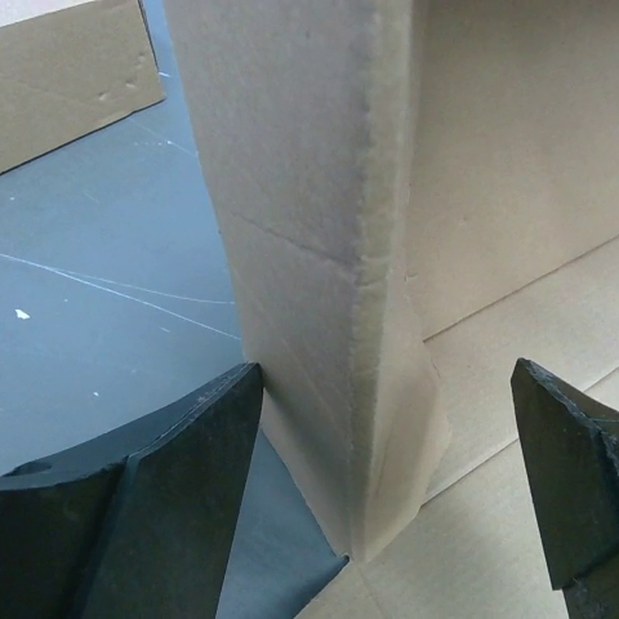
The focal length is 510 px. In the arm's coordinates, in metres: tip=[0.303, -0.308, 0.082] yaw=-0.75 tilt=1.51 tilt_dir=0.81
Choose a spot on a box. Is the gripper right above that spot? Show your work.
Box: at (56, 70)
Where the gripper would land: (363, 453)
Gap right in the image ≈ -0.160 m
Gap up in the image ≈ 0.165 m
Image right, in the arm's axes = (cos(yaw), sin(yaw)) = (cos(-0.75), sin(-0.75)) = (0.732, -0.682)
Image up, in the arm's axes = (-sin(yaw), cos(yaw)) = (0.682, 0.732)
Move = gap right * image right + gap up * image up = -0.160 * (0.732, -0.682) + 0.165 * (0.682, 0.732) = (-0.005, 0.230) m
New position = tip + move = (0.303, -0.308) + (-0.005, 0.230) = (0.298, -0.078) m
Distance to move = sqrt((-0.005)^2 + 0.230^2) = 0.230 m
Lined up (within 0.02 m)? 0.230 >= 0.02, so no
